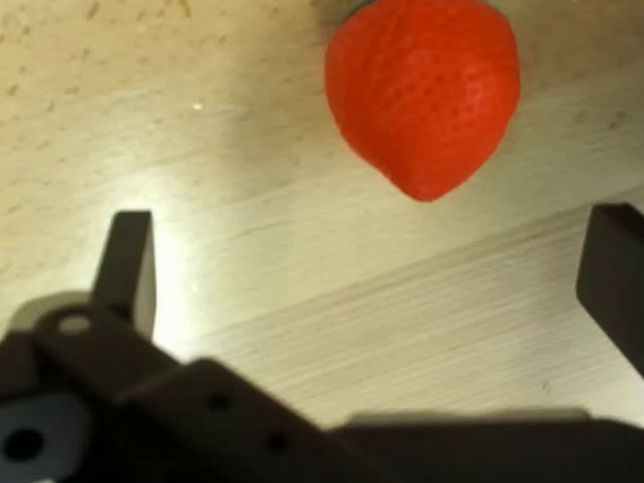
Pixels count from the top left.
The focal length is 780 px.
In the real world, how wide is the strawberry in millimetres? Return JSON.
Answer: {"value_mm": 44}
From this vantage point, how far off is the strawberry in millimetres? Return JSON.
Answer: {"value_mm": 162}
